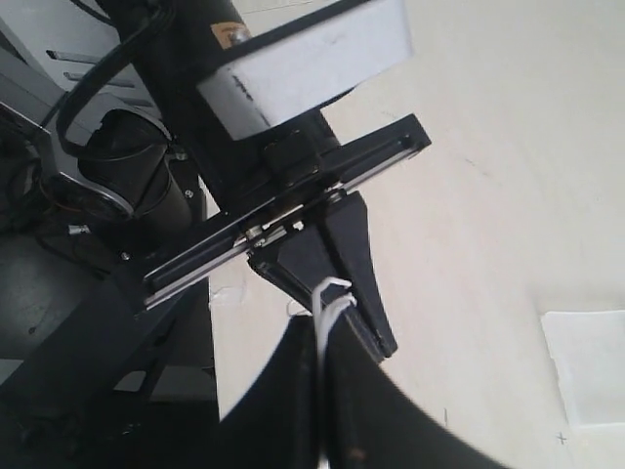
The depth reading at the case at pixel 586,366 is 0.485 m.
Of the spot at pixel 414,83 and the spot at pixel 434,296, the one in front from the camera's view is the spot at pixel 434,296.
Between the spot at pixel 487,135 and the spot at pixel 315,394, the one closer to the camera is the spot at pixel 315,394.
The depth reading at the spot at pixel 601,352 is 0.491 m.
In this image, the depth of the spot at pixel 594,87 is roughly 0.666 m.
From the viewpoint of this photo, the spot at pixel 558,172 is 0.601 m away.
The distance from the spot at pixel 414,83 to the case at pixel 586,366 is 0.416 m.
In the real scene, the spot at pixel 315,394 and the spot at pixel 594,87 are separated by 0.722 m, point to point.
